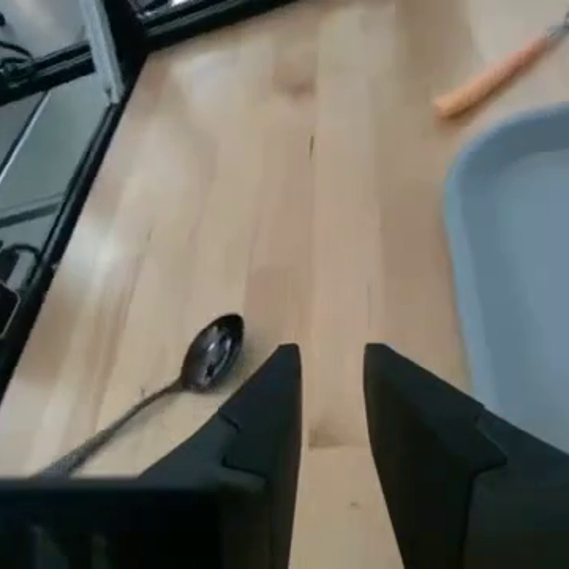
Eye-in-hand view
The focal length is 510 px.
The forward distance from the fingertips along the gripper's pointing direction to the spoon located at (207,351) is 0.175 m.
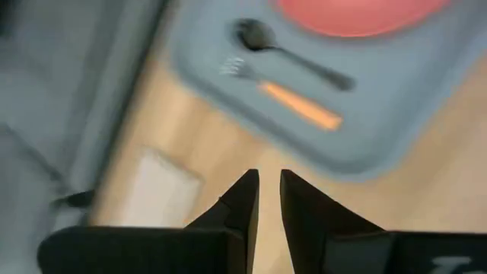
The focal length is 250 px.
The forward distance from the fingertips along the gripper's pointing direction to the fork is 0.213 m.
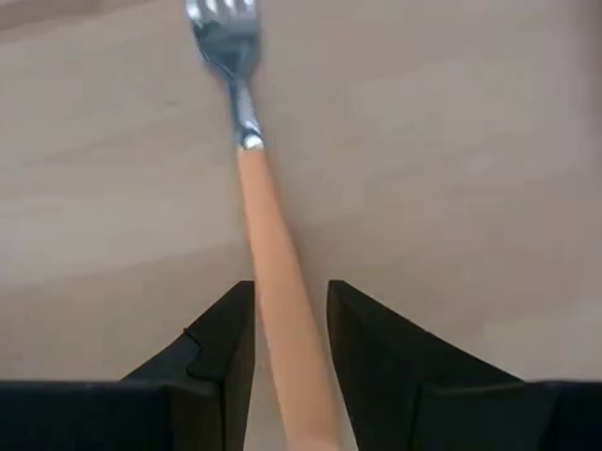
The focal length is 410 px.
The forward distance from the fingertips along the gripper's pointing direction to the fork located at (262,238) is 0.052 m.
